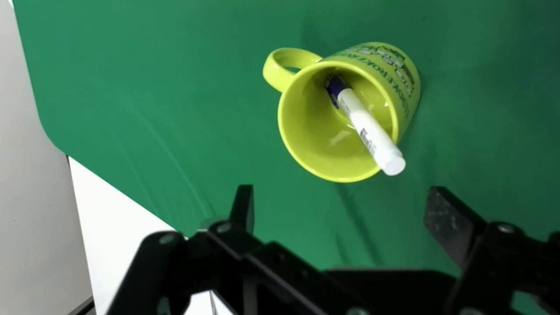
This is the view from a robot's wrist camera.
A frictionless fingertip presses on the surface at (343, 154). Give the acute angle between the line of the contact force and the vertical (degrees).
82
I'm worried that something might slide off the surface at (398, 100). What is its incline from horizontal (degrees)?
88
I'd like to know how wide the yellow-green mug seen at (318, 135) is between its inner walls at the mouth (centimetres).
8.1
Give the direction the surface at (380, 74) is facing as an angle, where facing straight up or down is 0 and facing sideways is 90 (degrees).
88
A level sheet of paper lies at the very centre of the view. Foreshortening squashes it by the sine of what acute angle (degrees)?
50
